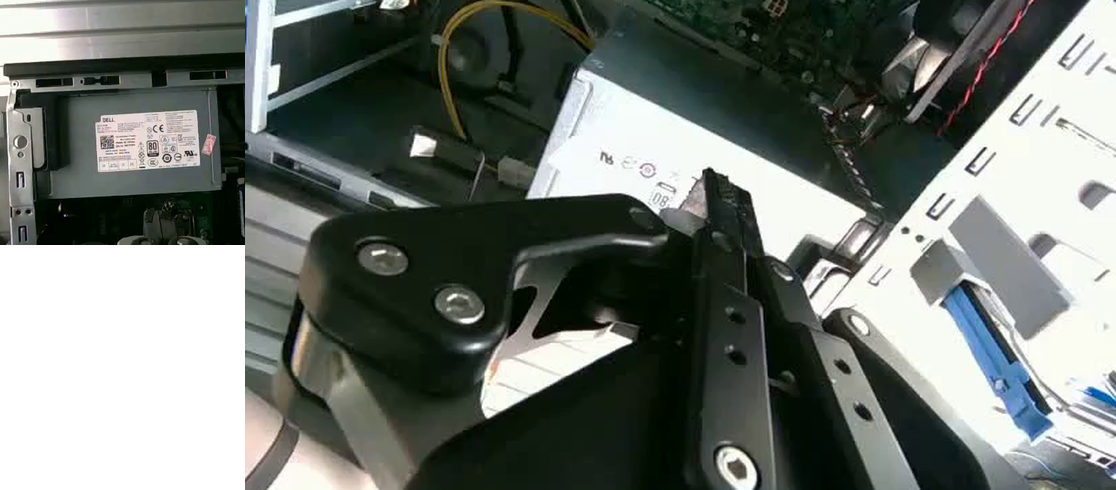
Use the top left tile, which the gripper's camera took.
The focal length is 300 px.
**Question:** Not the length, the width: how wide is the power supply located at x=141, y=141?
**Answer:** 103 mm.

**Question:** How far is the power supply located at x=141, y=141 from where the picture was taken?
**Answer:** 222 mm.

